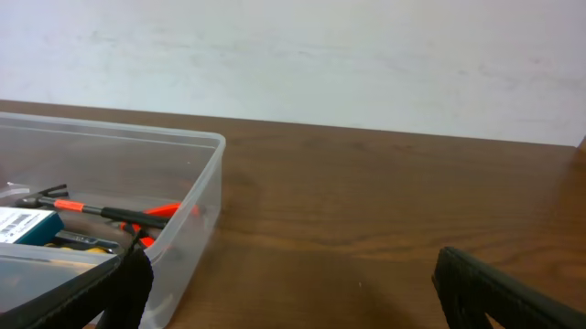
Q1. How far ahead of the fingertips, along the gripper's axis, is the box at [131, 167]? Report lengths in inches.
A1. 9.8in

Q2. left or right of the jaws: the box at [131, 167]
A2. left

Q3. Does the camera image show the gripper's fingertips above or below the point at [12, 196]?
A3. below

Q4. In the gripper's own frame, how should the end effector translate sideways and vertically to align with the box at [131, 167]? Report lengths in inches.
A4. 7.6in to the left / 3.2in down

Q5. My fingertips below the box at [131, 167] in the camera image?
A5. yes

